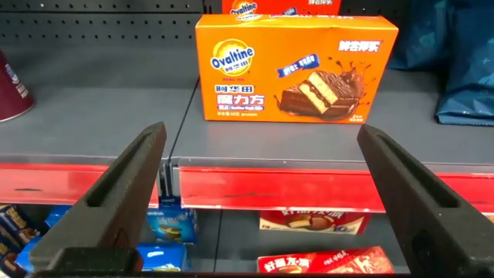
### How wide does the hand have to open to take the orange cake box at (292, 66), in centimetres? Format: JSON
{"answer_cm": 10.5}

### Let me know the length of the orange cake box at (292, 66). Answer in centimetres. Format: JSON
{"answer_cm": 17.6}

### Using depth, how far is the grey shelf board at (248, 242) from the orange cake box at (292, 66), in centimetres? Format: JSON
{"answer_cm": 51.0}

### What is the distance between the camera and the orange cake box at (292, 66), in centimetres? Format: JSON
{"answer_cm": 23.9}

